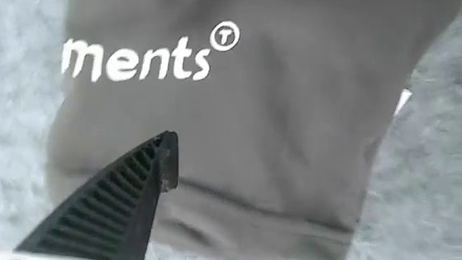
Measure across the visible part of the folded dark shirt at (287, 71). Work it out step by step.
True size ≈ 16.2 cm
Edges: (65, 64), (409, 76)
Size in the image = sqrt((409 - 65)^2 + (76 - 64)^2) = 344 px
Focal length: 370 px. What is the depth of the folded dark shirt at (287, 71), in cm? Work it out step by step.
Depth = focal length * true size / size in the image = 370 * 16.2 / 344 = 17.4 cm
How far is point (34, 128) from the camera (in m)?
0.201
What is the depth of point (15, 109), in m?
0.199
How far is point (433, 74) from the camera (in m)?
0.170
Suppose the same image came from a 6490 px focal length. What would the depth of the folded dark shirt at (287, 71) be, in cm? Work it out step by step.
Depth = focal length * true size / size in the image = 6490 * 16.2 / 344 = 305.6 cm
